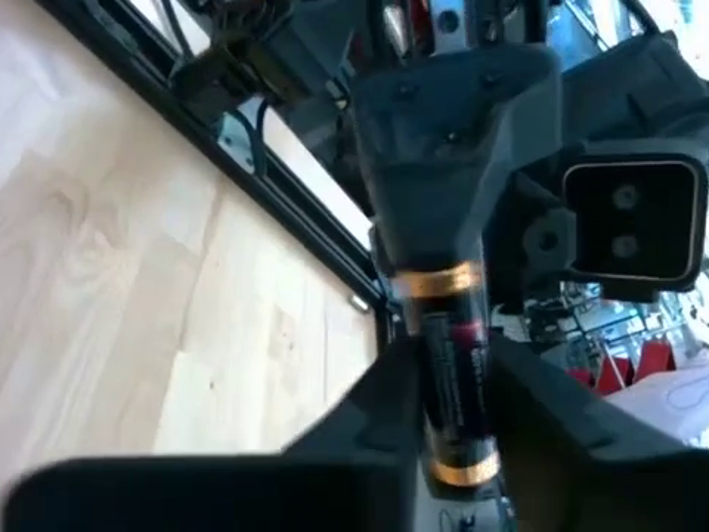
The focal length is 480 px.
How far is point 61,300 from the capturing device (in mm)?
305

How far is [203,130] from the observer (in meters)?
0.470

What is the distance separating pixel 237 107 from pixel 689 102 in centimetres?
37.9

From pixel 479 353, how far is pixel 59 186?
33.4cm

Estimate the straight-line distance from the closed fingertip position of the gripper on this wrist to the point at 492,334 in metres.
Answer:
0.012

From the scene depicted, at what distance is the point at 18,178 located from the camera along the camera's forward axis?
1.028ft

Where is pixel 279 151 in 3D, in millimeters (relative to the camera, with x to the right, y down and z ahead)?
(-89, -140, 596)

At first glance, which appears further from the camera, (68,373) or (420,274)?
(68,373)

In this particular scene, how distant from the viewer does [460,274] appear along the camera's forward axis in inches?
3.34

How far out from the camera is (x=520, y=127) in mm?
124

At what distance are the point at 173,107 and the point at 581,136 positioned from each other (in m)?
0.369

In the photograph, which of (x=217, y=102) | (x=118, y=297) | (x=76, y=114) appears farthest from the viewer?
(x=217, y=102)

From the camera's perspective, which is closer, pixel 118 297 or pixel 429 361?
pixel 429 361

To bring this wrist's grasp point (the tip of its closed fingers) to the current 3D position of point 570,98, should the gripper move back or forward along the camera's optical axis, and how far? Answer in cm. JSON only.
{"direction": "forward", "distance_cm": 10.1}

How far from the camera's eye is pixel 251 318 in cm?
45.1

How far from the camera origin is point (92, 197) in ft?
1.160

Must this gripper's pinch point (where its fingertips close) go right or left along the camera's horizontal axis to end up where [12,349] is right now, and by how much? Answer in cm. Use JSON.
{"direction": "left", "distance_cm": 20.3}

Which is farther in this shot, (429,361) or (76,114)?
(76,114)

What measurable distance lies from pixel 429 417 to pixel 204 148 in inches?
17.43

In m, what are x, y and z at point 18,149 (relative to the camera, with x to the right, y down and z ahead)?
(-0.210, -0.073, 0.320)

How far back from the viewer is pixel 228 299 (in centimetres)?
43.4

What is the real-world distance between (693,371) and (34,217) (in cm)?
411.6

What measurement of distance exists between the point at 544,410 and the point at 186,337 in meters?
0.347

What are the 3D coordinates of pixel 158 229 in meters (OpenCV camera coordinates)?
(-0.154, -0.029, 0.396)

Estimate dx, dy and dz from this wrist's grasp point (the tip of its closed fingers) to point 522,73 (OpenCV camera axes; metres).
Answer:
(0.023, -0.071, 0.016)

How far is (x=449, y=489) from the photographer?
0.097 m

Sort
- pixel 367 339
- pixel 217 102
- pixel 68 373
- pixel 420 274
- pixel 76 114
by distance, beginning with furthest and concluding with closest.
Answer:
1. pixel 367 339
2. pixel 217 102
3. pixel 76 114
4. pixel 68 373
5. pixel 420 274
